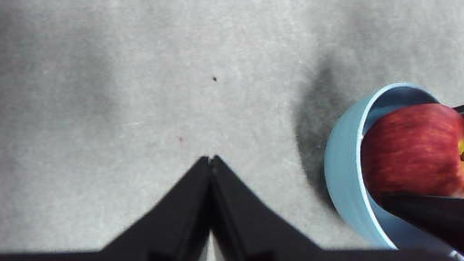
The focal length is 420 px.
How far the fingers are from the bowl seen at (345, 168) in inches? Answer: roughly 6.3 inches
